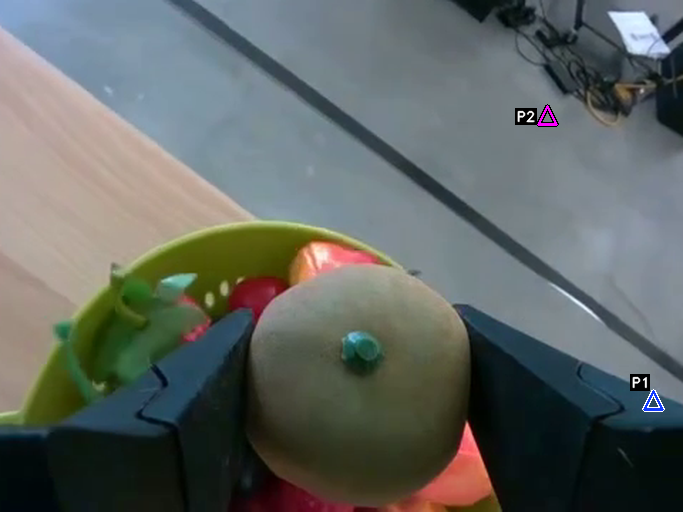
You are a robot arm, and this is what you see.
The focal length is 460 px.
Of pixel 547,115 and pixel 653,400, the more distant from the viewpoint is pixel 547,115.
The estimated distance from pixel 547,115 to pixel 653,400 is 2.45 m.
